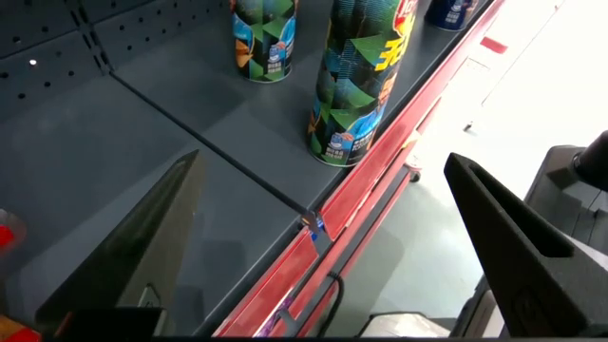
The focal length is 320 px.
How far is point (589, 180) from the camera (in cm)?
48.4
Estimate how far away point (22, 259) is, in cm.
23.5
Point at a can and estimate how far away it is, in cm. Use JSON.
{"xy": [372, 23], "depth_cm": 20.3}
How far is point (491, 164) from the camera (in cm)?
149.4
